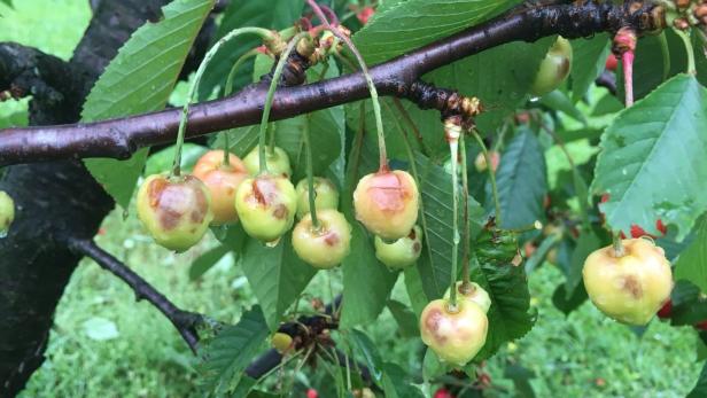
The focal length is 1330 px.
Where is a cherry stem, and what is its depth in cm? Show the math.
Position in the image: (453, 151)
Endpoints: (451, 119), (456, 305)
Size in the image = sqrt((456 - 451)^2 + (305 - 119)^2) = 186 px
Actual size ≈ 4.5 cm
Depth = focal length * actual size / size in the image = 1330 * 4.5 / 186 = 32.2 cm
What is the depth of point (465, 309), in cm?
31.0
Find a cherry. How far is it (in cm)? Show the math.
Position in the image: (629, 281)
Endpoints: (584, 281), (671, 280)
Size in the image = sqrt((671 - 584)^2 + (281 - 280)^2) = 87 px
Actual size ≈ 2.0 cm
Depth = focal length * actual size / size in the image = 1330 * 2.0 / 87 = 30.6 cm
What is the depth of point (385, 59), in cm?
33.2
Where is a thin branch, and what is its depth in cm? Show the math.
Position in the image: (142, 290)
Endpoints: (70, 239), (197, 334)
Size in the image = sqrt((197 - 70)^2 + (334 - 239)^2) = 159 px
Actual size ≈ 6.3 cm
Depth = focal length * actual size / size in the image = 1330 * 6.3 / 159 = 52.7 cm
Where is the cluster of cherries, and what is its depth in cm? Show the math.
Position in the image: (280, 209)
Endpoints: (138, 195), (416, 220)
Size in the image = sqrt((416 - 138)^2 + (220 - 195)^2) = 279 px
Actual size ≈ 6.5 cm
Depth = focal length * actual size / size in the image = 1330 * 6.5 / 279 = 31.0 cm
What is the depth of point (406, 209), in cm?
30.7
